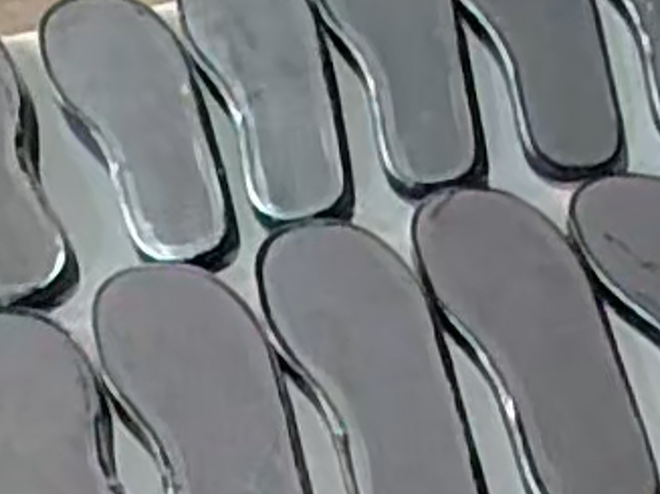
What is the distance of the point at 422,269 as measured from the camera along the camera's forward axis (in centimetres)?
74.3

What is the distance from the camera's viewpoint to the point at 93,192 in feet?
2.599

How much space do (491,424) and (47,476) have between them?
0.850 feet

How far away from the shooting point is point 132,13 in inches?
33.35

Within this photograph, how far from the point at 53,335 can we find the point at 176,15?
28.1 centimetres

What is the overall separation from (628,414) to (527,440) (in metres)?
0.062

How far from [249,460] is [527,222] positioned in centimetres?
25.5

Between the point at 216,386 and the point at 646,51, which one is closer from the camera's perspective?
the point at 216,386

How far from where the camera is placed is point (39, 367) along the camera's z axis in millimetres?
696

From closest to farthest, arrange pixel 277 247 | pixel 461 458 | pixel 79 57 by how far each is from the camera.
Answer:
pixel 461 458
pixel 277 247
pixel 79 57

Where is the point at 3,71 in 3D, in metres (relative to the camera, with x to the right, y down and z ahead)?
(-0.239, -0.128, 0.841)

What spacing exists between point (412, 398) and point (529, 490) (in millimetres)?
85

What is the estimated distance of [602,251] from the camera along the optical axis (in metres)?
0.747

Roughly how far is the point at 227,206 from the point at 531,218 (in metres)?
0.210

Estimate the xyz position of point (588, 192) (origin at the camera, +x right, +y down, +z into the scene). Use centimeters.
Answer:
(17.5, -3.7, 77.8)

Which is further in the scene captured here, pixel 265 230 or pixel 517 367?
pixel 265 230

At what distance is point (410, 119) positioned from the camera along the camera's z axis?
0.816 meters

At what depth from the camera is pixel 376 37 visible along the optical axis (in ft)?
2.781

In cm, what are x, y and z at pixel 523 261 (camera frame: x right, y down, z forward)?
(12.6, 0.9, 74.4)

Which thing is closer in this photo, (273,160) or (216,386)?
(216,386)

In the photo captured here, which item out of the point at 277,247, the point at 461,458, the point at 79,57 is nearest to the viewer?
the point at 461,458

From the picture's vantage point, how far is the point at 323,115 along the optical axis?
81.4 cm

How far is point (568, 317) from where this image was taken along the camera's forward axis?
28.12 inches
